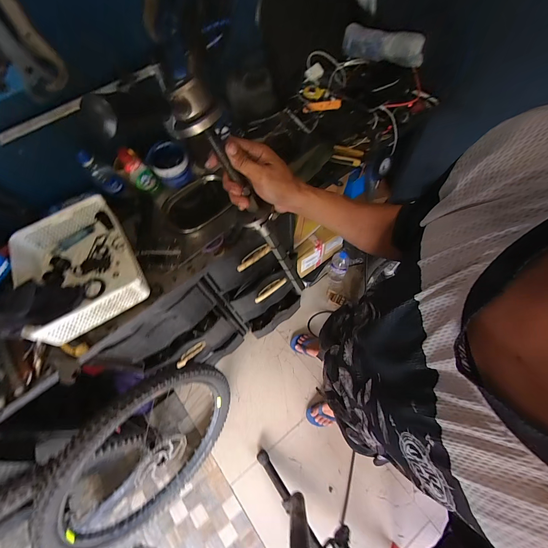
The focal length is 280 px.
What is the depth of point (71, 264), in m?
0.643
